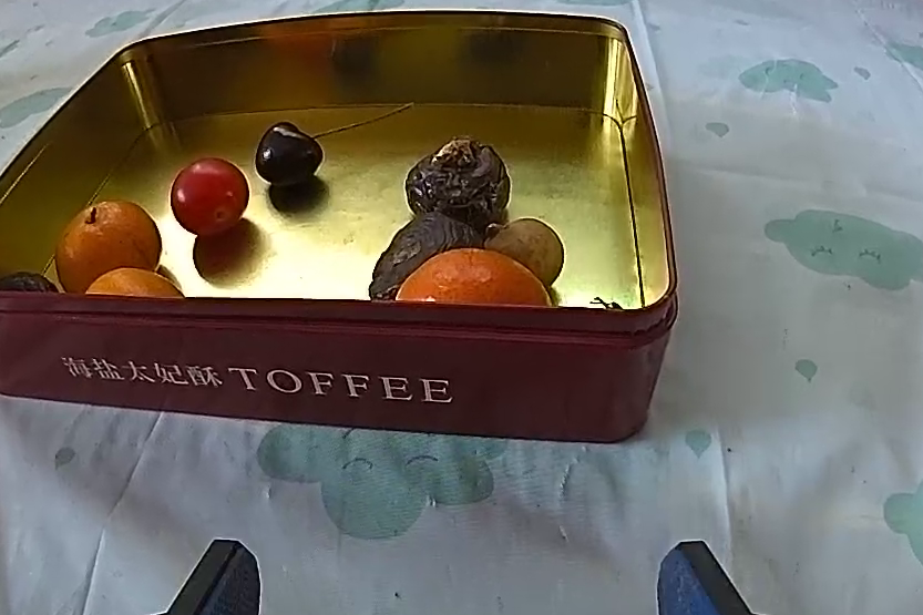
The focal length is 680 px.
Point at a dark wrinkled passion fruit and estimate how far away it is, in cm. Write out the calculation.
Location: (463, 178)
Edges: (412, 166), (510, 193)
Span in the image = sqrt((510 - 412)^2 + (193 - 166)^2) = 102 px
Real span: about 3.7 cm
Distance from the camera = focal length * real span / span in the image = 680 * 3.7 / 102 = 24.7 cm
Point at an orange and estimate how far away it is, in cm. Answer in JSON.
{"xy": [113, 233], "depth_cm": 21.5}
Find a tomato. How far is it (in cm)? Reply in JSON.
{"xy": [212, 193], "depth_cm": 23.9}
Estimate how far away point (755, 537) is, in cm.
16.7
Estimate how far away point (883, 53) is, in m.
0.356
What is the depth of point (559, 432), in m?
0.186
